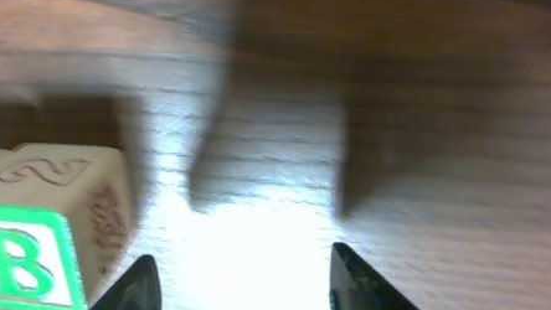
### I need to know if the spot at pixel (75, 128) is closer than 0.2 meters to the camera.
yes

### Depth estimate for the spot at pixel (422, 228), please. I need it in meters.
0.107 meters

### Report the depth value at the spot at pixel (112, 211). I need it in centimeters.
9.8 centimeters

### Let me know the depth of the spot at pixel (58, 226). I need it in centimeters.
7.8 centimeters

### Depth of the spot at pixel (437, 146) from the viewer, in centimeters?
9.7 centimeters

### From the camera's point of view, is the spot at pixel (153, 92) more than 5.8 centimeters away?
yes

